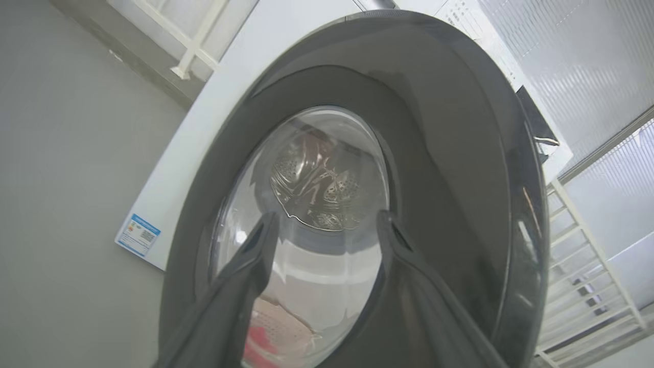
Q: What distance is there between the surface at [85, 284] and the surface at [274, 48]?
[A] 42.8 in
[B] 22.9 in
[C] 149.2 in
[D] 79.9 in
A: B
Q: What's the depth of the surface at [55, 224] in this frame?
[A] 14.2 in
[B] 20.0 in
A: B
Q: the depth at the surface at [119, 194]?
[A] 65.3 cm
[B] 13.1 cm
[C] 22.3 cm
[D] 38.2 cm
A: A
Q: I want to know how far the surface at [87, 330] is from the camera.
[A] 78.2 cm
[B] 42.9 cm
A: B
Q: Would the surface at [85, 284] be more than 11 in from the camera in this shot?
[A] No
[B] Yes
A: B
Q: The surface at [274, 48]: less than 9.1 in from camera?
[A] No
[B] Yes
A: A
